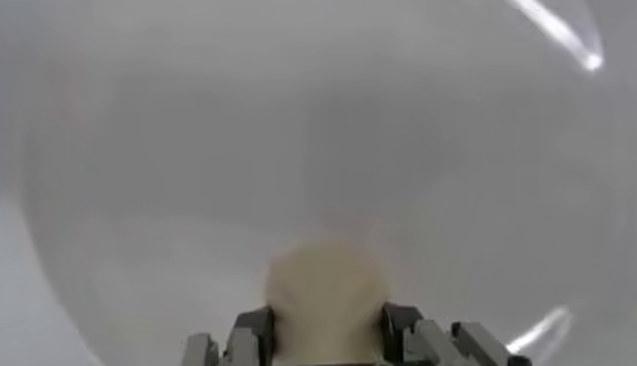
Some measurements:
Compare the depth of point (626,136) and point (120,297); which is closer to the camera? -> point (120,297)
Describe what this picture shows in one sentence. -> A gripper with black and grey fingers has a blurry, rounded beige object between them, in front of a large, shiny, round greyish surface that looks like a plate or bowl.
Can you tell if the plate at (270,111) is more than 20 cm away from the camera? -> yes
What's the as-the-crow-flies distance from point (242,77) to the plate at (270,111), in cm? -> 2.4 cm
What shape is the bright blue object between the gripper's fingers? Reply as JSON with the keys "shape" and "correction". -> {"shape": "rounded at the top", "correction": "The object between the fingers is beige, not bright blue."}
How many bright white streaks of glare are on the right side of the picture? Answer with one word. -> Two
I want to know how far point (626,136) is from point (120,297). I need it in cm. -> 30.4 cm
